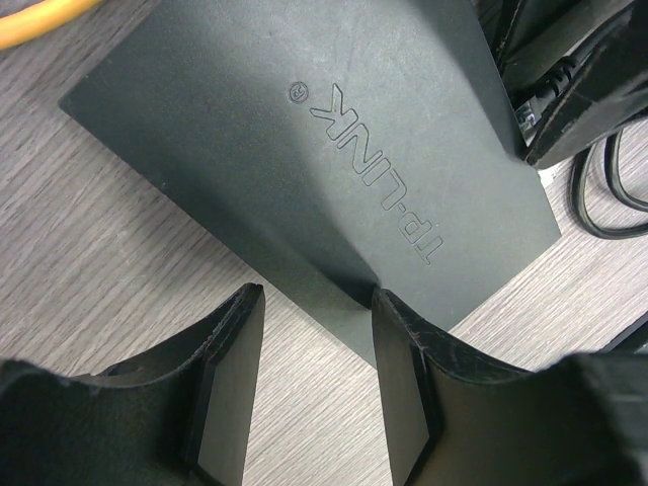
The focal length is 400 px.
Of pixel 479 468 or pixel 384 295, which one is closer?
pixel 479 468

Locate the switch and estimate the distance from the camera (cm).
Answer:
[305, 152], 11.4 cm

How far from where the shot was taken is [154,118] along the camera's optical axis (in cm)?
9.7

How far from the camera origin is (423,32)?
4.31 inches

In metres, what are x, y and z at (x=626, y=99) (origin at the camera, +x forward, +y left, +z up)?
(0.110, -0.084, 0.041)

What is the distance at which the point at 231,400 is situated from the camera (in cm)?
9.5

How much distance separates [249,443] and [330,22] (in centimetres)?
19.9

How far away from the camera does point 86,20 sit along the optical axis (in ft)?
0.341

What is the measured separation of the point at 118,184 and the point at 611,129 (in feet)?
0.522

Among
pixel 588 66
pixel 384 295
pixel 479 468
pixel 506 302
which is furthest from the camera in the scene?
pixel 506 302

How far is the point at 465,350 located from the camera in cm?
8.6

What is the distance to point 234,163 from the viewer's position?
10.9cm

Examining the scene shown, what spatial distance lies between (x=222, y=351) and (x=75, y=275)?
0.080m

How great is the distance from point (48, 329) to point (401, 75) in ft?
0.483

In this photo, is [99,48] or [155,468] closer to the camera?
[155,468]

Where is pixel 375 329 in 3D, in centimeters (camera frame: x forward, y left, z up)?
(14.0, -1.8, -3.0)

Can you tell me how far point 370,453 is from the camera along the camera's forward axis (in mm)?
253

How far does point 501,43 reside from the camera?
0.125 meters
